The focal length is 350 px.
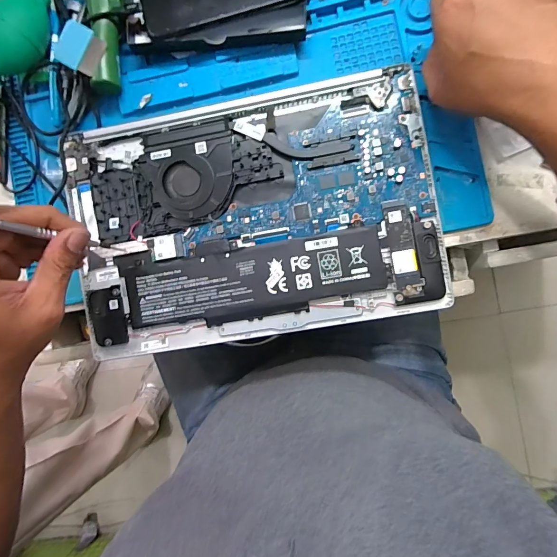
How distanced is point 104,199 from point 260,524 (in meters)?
0.323

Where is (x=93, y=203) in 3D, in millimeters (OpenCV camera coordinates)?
(-189, -76, 356)

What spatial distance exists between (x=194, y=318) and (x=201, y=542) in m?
0.179

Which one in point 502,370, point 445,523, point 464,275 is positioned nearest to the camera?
point 445,523

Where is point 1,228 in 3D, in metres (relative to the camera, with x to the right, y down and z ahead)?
(-0.184, -0.033, 0.230)

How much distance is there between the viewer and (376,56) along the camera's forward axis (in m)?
0.349

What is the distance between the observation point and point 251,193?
13.48 inches

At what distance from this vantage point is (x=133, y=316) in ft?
1.140

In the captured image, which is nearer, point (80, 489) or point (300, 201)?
point (300, 201)

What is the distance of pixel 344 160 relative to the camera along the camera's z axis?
0.332 m

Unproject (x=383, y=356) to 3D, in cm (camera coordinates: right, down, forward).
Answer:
(14.8, 11.0, 48.7)

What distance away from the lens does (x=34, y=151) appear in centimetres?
37.6

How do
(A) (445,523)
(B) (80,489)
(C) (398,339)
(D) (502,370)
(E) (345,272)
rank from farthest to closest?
(D) (502,370) > (B) (80,489) > (C) (398,339) > (E) (345,272) > (A) (445,523)

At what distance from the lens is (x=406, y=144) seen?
0.327 m

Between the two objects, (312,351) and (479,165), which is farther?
(312,351)

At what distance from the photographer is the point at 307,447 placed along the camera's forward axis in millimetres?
307

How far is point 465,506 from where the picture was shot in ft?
0.723

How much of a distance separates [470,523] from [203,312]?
257 millimetres

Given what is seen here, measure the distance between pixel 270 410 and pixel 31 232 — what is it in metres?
0.251

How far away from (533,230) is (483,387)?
0.806m

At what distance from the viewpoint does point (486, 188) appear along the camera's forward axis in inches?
12.96

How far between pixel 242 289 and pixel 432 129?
239 millimetres

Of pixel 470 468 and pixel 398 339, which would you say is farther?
pixel 398 339
